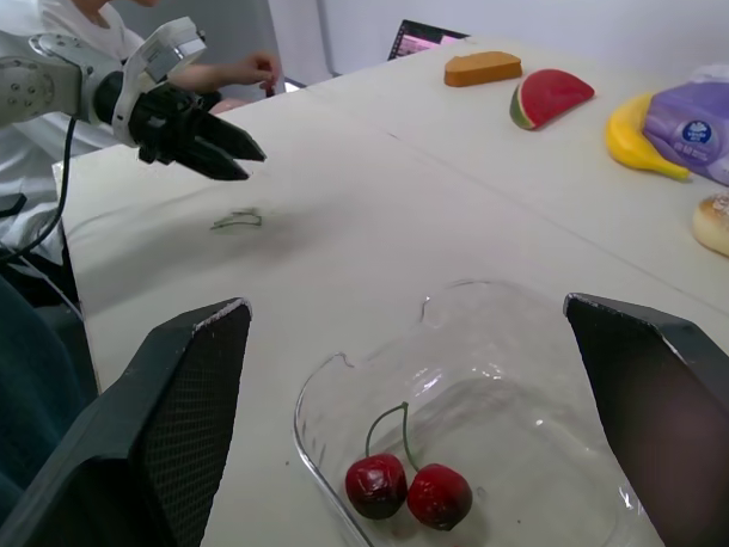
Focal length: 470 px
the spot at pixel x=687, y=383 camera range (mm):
64
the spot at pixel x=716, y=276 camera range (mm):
343
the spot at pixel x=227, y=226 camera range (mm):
471
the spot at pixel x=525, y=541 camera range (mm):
224
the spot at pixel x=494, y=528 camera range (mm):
230
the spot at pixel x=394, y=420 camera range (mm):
281
